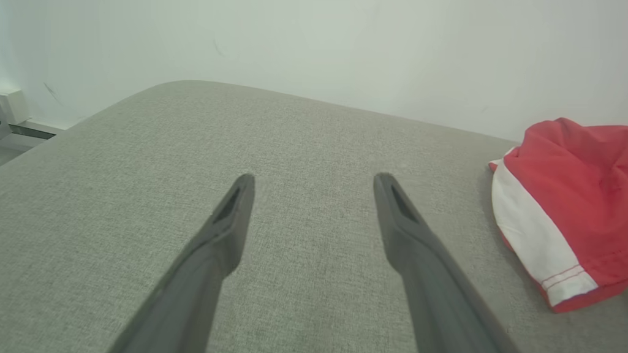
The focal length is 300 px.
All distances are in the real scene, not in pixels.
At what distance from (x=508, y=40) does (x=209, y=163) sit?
1.915 ft

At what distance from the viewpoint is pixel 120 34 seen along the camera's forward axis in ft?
2.048

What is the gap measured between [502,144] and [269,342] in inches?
16.91

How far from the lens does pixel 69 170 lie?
262 millimetres

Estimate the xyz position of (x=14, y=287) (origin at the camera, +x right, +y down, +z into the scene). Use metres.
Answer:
(-0.189, 0.070, 0.175)

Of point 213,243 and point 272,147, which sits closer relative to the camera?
point 213,243

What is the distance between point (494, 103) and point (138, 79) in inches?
30.90

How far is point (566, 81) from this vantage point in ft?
1.842

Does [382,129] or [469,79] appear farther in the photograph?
[469,79]

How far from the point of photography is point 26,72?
2.281 ft

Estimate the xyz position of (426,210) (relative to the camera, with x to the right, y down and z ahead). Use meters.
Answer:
(0.102, 0.031, 0.268)

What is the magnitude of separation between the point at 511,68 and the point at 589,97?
0.174 meters

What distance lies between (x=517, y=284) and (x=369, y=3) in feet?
1.696

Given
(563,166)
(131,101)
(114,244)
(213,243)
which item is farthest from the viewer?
(131,101)

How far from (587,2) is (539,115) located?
21.0 cm

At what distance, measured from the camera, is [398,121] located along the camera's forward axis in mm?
439

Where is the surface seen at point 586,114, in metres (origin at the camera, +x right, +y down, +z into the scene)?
(0.557, -0.126, 0.586)

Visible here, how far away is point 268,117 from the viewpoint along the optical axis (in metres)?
0.380

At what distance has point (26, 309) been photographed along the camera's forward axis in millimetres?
166

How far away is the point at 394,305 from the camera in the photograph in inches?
7.73

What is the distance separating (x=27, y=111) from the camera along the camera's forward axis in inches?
29.67

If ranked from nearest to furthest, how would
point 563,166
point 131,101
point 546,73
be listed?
1. point 563,166
2. point 131,101
3. point 546,73

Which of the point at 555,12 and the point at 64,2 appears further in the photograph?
the point at 64,2
